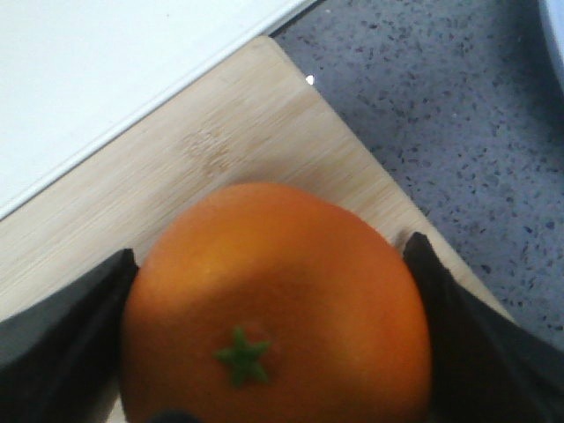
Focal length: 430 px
Q1. So how far is the spot at pixel (184, 204) from the spot at pixel (28, 312)? Give it in cm.
A1. roughly 7.7 cm

Q2. Tell me whether the spot at pixel (28, 312) is closer to the camera than the spot at pixel (267, 105). Write 1 for yes and 0 for no.
A2. 1

Q3. What's the camera depth reading for the spot at pixel (184, 204)? Give it in cm.
A3. roughly 15.0 cm

Q4. Give me the difference in range between the spot at pixel (312, 131) and the spot at pixel (202, 218), the first being farther. Give it in cm.
A4. roughly 5.7 cm

Q5. From the camera's point of view, is the spot at pixel (102, 286) more than 20 cm away? Write 1 for yes and 0 for no.
A5. 0

Q6. Camera distance of the spot at pixel (290, 292)? Give it in cm.
A6. roughly 8.0 cm

